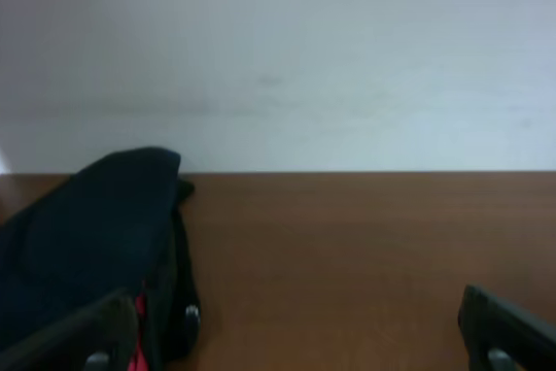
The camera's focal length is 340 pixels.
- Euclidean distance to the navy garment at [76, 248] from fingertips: 39.3 cm
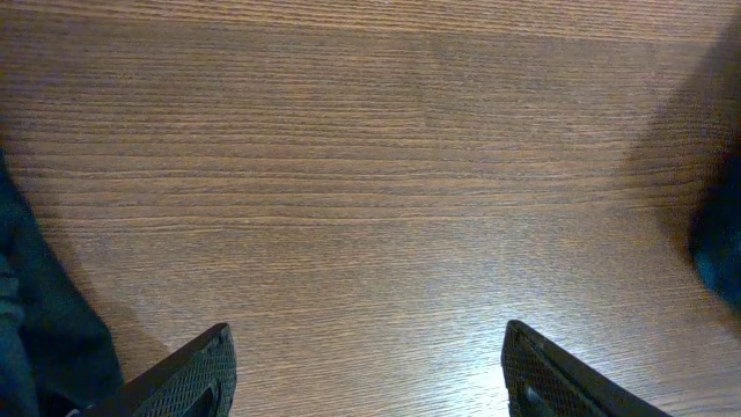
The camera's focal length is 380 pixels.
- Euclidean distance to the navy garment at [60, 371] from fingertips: 16.4 cm
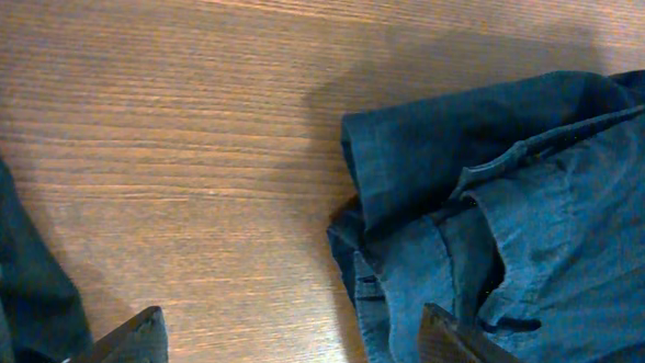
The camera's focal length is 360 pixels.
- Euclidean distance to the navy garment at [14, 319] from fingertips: 15.0 cm
